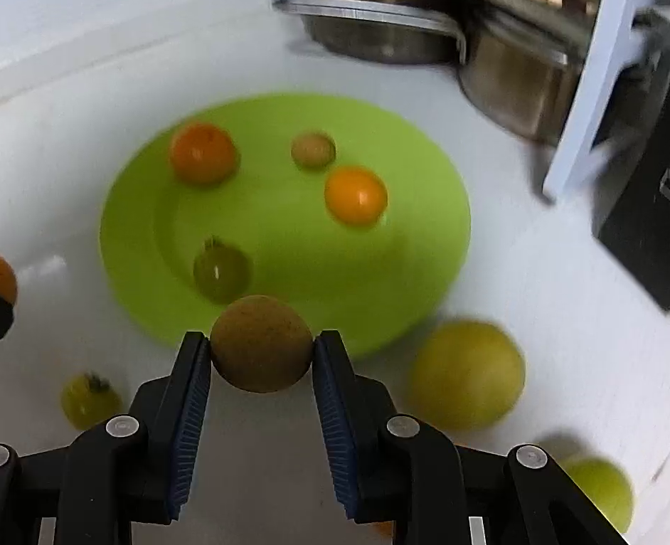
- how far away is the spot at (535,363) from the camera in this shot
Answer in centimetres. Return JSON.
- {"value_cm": 21.4}
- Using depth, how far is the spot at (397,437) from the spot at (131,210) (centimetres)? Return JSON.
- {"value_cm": 22.5}
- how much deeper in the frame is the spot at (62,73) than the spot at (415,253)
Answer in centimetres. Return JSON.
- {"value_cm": 14.5}
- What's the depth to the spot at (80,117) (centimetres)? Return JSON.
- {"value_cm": 33.4}
